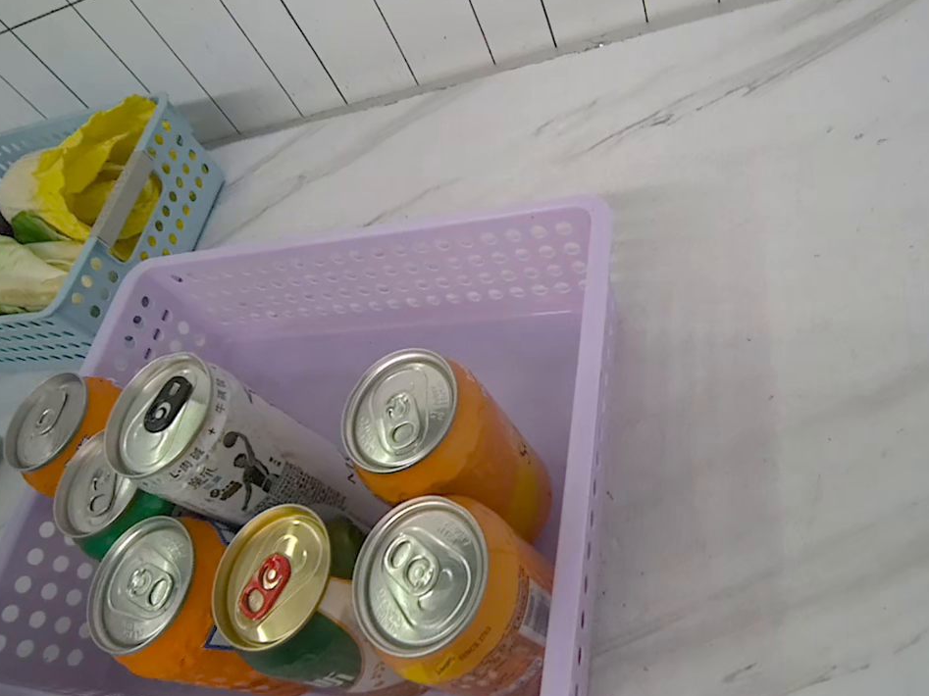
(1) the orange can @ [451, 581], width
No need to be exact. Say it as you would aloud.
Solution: Seven centimetres
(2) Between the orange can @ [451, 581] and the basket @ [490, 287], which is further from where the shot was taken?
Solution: The basket
